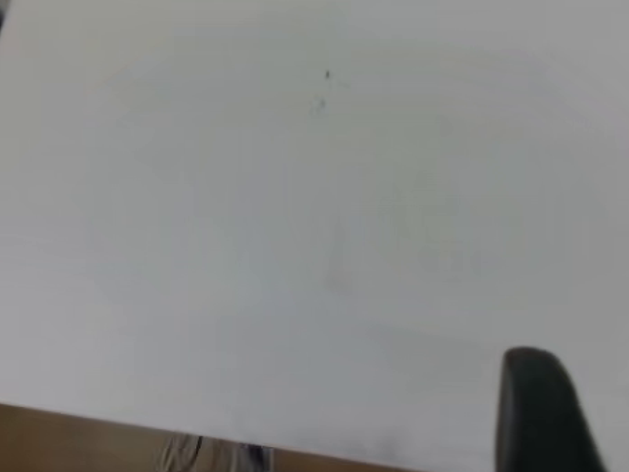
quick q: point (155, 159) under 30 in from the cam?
Yes
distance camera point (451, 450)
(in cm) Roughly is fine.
47 cm
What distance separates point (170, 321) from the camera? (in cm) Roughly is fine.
51 cm
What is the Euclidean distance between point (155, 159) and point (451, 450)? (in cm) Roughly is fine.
25 cm
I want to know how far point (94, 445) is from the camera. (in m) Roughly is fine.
1.51 m
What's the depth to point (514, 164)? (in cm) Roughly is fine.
52 cm
